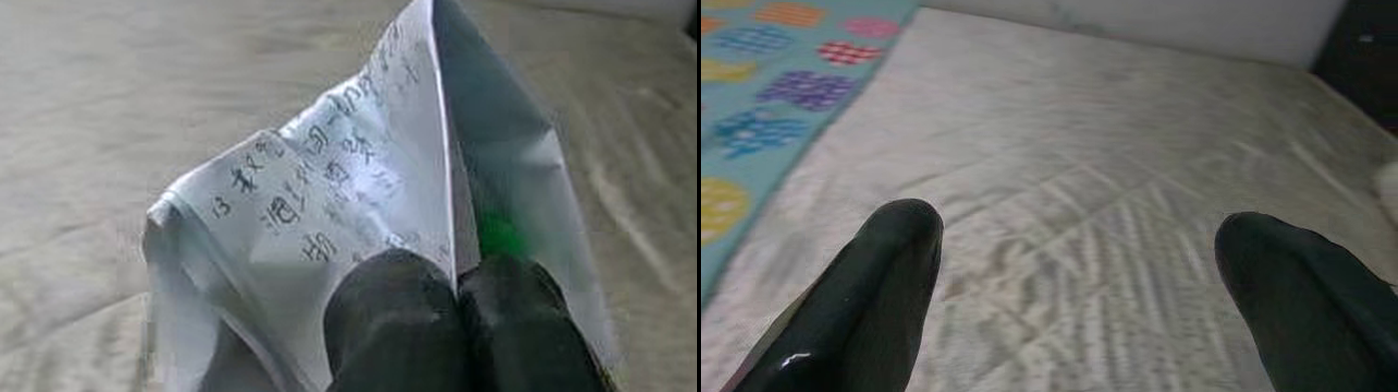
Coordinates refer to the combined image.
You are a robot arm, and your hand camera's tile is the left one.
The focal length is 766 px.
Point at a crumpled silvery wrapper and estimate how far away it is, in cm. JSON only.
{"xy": [332, 216], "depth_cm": 13.1}
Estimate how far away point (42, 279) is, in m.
0.583
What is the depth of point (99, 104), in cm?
79.5
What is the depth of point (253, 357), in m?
0.129
